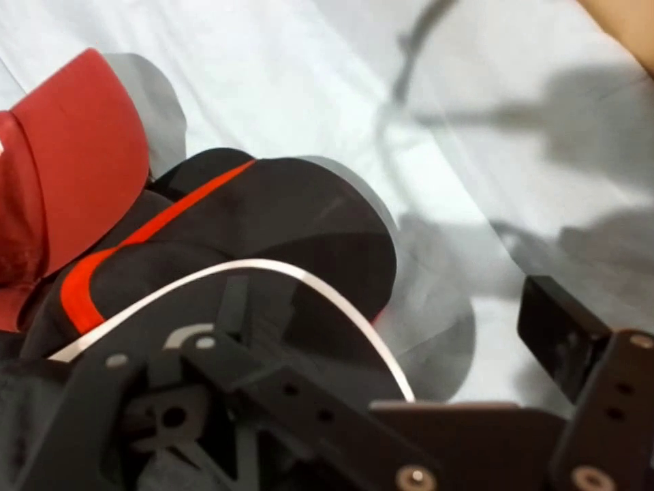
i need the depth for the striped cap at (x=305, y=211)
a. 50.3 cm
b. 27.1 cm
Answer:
b. 27.1 cm
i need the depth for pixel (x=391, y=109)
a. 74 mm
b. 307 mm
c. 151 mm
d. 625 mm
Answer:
b. 307 mm
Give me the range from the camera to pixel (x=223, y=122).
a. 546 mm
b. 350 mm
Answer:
b. 350 mm
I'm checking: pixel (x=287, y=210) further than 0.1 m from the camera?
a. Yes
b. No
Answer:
a. Yes
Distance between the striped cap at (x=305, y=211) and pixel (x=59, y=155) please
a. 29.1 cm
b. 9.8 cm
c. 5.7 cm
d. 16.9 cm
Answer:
d. 16.9 cm
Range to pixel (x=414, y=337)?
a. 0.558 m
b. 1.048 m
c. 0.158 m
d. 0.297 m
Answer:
d. 0.297 m
